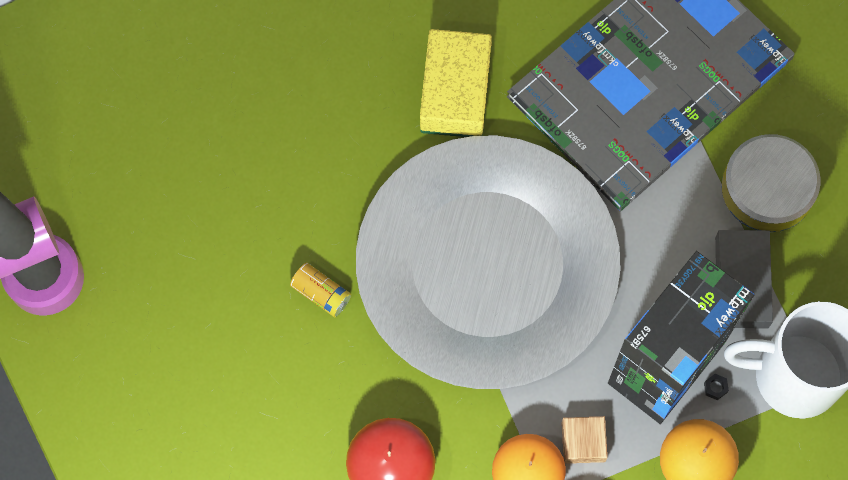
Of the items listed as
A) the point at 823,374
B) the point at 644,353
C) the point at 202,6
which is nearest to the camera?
the point at 644,353

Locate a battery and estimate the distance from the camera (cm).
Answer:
(320, 289), 161.2 cm

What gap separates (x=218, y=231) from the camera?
1.657 meters

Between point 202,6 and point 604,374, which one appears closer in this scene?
point 604,374

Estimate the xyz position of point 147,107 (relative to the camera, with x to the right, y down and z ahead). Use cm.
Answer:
(-25.9, -12.4, 169.3)

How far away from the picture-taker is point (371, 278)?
63.98 inches

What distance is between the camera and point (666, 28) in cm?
169.4

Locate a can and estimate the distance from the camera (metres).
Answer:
(770, 183), 1.625 metres

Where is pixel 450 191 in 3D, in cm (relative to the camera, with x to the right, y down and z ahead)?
(2.4, -4.4, 165.7)

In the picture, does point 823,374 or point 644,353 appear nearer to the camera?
point 644,353

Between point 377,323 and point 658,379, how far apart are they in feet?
0.886

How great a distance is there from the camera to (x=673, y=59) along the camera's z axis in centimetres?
168.5

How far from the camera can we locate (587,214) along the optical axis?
5.386 ft

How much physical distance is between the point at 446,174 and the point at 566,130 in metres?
0.118

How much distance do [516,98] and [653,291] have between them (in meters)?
0.219

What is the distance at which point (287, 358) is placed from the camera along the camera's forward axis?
162.1cm

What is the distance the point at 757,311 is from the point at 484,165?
27.9 centimetres

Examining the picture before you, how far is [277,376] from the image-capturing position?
1616mm

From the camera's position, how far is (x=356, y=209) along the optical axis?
1661mm
